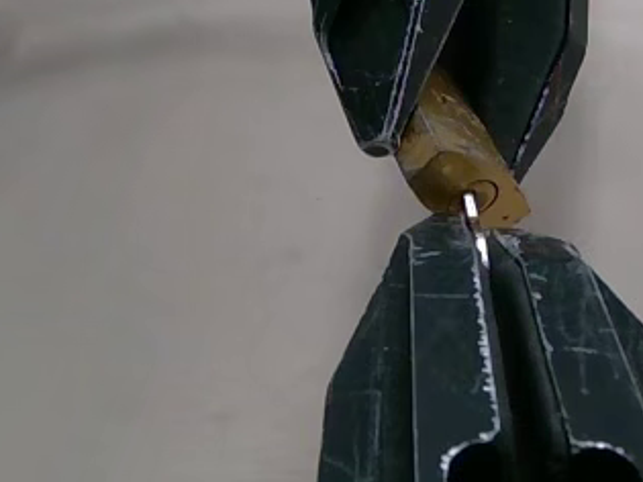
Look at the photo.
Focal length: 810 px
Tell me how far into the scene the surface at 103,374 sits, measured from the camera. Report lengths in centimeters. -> Depth: 22.2 centimeters.
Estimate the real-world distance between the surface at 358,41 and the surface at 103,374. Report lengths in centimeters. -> 14.4 centimeters or so.
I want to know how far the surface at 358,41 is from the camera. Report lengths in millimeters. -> Maybe 107 millimeters.
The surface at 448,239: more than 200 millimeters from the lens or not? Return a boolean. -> False
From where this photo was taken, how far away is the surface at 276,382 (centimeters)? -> Estimated at 22.4 centimeters.
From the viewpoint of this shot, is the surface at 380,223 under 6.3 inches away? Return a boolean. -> False
